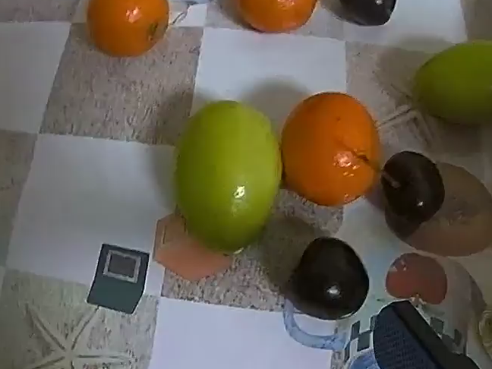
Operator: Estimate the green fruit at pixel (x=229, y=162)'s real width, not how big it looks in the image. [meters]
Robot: 0.035 m
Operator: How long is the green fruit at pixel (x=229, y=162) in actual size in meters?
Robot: 0.052 m
